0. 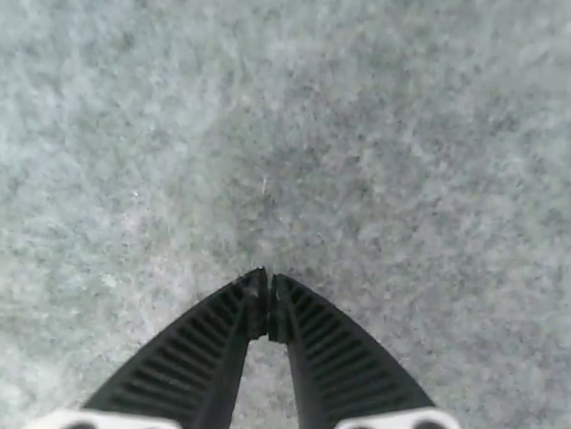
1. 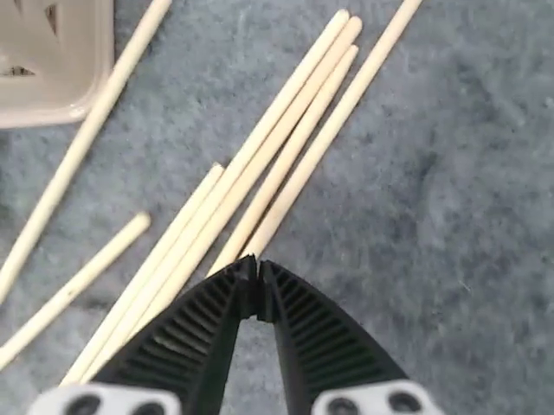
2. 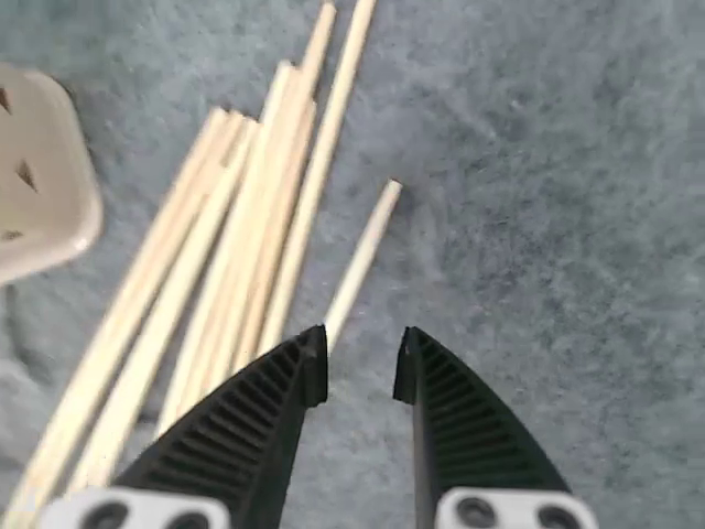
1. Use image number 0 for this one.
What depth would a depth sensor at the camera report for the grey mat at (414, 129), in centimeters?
12.3 centimeters, roughly.
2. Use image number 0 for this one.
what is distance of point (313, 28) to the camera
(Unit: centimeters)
I'd estimate 12.1 centimeters.
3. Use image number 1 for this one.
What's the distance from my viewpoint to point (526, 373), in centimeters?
Depth: 12.5 centimeters.
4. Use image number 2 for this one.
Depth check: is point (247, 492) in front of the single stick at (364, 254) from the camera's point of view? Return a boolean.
True
